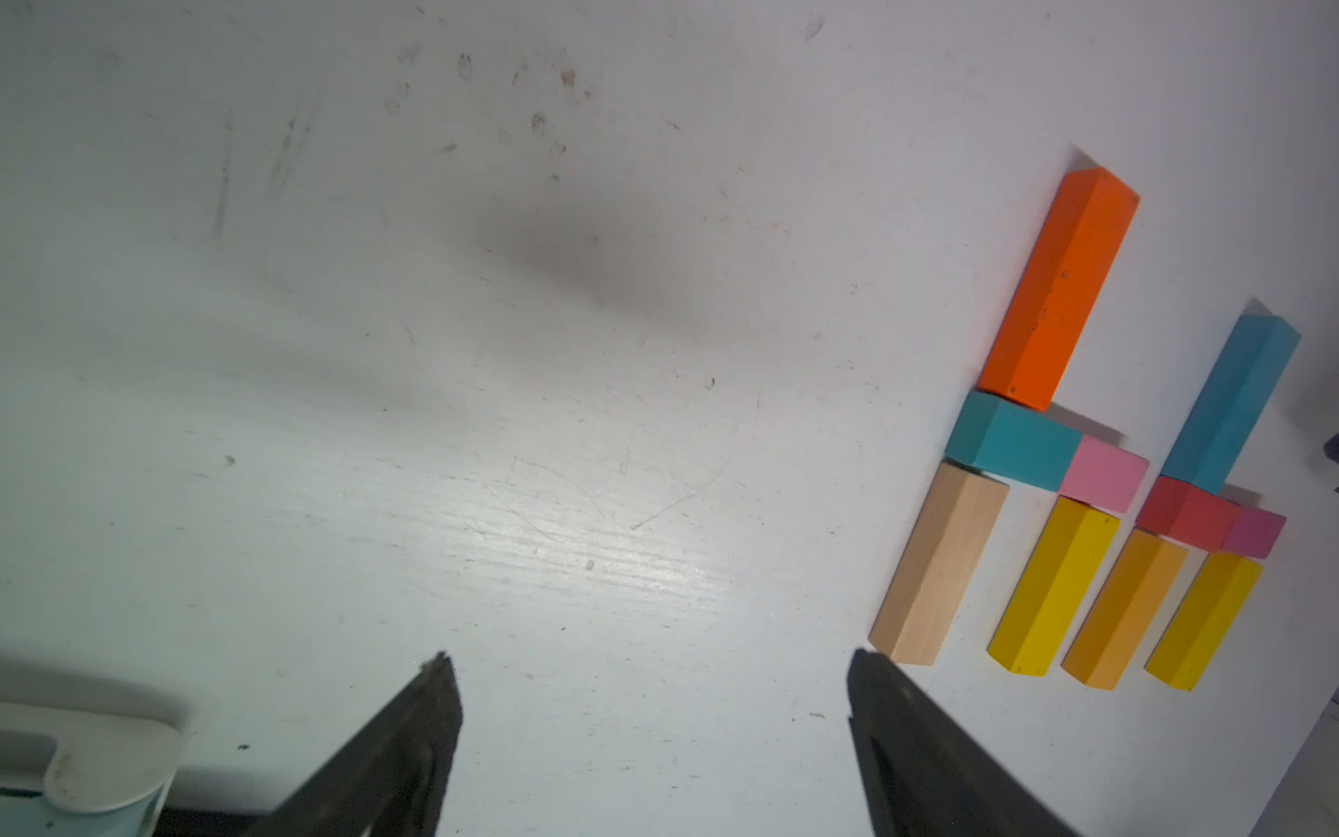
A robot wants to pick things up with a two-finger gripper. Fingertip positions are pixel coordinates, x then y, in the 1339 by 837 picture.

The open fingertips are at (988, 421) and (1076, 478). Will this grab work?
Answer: No

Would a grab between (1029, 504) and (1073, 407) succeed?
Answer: Yes

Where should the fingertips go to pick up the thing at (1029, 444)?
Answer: [[1013, 511], [1071, 397]]

